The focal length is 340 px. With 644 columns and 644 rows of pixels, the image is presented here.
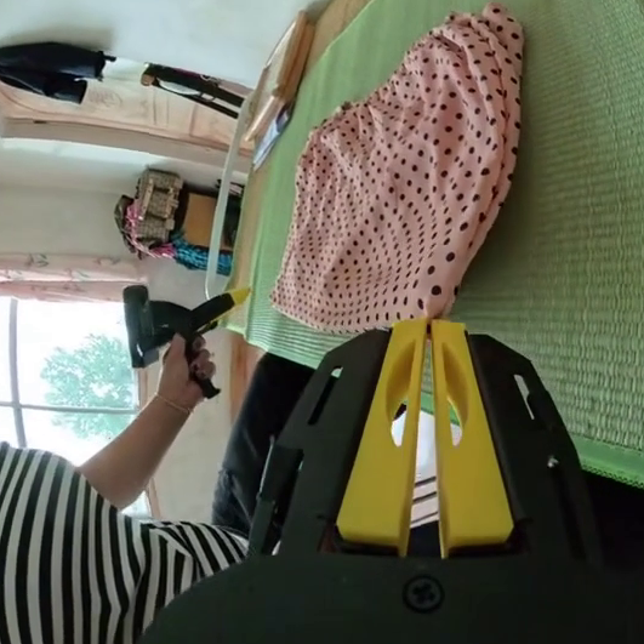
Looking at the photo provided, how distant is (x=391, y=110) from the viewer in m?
0.395

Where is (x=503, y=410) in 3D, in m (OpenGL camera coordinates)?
(0.045, -0.023, -0.075)

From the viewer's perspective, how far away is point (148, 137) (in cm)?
211.1

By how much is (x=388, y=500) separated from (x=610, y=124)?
0.879ft

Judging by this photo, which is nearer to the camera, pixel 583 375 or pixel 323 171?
pixel 583 375

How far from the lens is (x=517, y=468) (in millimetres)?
61

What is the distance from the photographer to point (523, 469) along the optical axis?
0.060 meters

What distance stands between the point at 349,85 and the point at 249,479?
0.738 meters

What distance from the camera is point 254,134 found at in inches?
43.39

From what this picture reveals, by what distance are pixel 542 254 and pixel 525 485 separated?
8.15 inches

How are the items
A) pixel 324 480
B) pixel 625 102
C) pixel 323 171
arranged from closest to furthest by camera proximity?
pixel 324 480
pixel 625 102
pixel 323 171

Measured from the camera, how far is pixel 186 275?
3405 millimetres

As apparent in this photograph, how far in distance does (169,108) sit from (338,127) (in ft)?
5.794

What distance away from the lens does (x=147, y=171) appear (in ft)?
7.938

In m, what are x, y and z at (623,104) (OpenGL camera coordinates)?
(0.193, 0.158, -0.142)

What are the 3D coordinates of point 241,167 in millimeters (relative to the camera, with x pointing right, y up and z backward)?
(-643, 1123, -2434)

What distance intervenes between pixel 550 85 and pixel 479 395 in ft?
0.935

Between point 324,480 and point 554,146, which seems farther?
point 554,146

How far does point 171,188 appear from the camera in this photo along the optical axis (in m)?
2.482

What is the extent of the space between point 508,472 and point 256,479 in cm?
57.7

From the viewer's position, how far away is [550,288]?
198 millimetres

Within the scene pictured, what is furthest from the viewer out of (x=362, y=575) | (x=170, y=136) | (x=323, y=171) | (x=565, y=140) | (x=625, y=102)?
(x=170, y=136)
